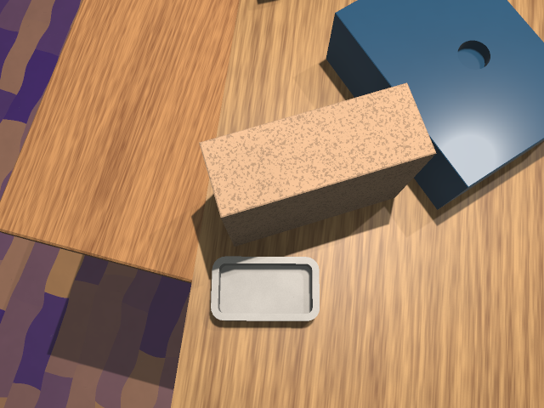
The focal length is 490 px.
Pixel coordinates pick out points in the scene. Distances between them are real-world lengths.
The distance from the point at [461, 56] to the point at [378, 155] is 5.7 in.
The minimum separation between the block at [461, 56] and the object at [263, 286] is 4.6 in.
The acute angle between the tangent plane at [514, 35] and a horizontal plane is 0 degrees.
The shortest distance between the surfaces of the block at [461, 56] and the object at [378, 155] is 0.4 in.
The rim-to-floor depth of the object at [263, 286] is 0.6 in.
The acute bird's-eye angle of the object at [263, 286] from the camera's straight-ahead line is 89 degrees.
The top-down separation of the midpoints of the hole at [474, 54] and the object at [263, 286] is 9.5 in.
